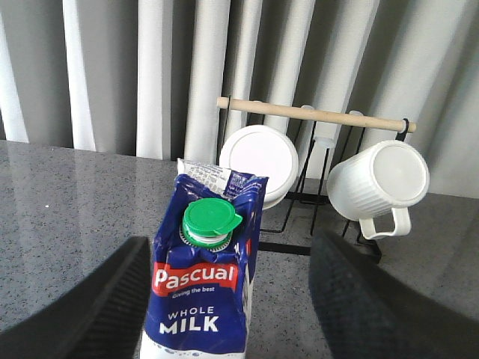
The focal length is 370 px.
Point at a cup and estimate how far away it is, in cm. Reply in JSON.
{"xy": [383, 179], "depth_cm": 39.2}
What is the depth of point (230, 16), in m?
0.50
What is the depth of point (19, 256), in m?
0.42
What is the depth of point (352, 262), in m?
0.09
